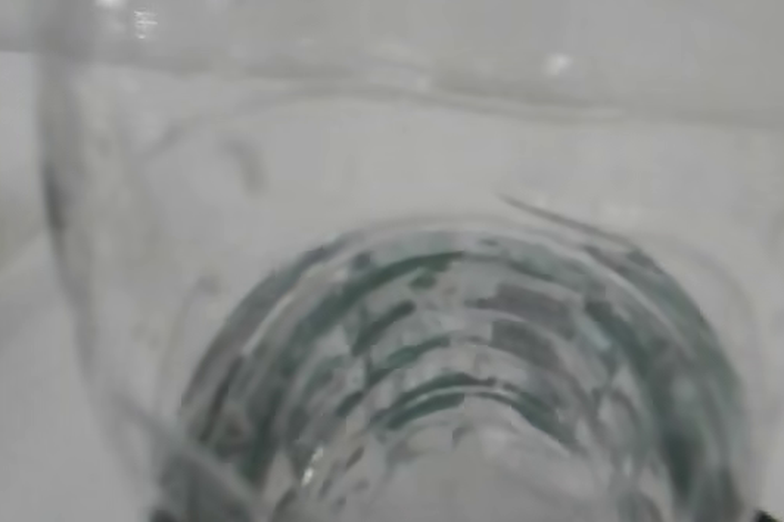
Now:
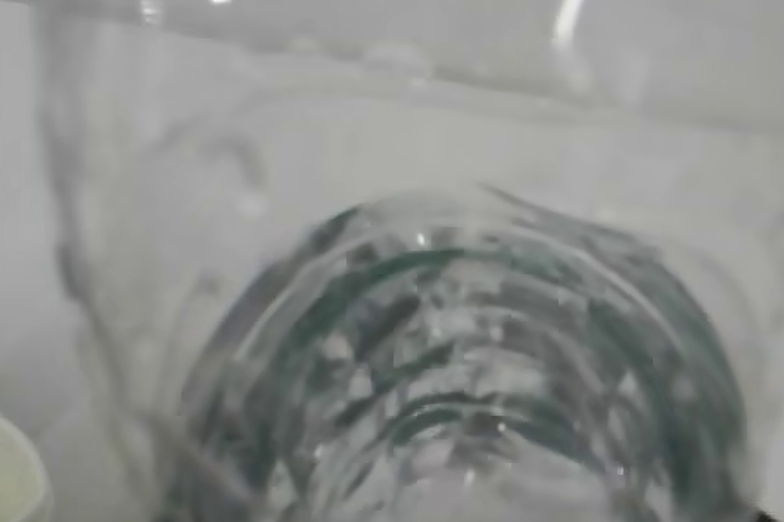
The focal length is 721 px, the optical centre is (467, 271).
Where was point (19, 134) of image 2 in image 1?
out of view
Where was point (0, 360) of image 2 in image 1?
out of view
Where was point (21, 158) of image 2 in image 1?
out of view
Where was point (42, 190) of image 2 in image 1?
out of view
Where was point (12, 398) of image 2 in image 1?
out of view
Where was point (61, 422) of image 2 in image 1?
out of view
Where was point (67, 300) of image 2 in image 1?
out of view
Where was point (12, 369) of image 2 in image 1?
out of view
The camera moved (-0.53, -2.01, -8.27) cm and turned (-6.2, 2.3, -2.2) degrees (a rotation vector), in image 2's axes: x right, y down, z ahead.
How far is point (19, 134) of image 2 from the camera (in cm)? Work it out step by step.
Same point in image 1: out of view, so can't triangulate
Depth by eye ≈ 44.9 cm
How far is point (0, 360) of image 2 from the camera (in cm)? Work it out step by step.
Same point in image 1: out of view, so can't triangulate
Depth by eye ≈ 32.3 cm
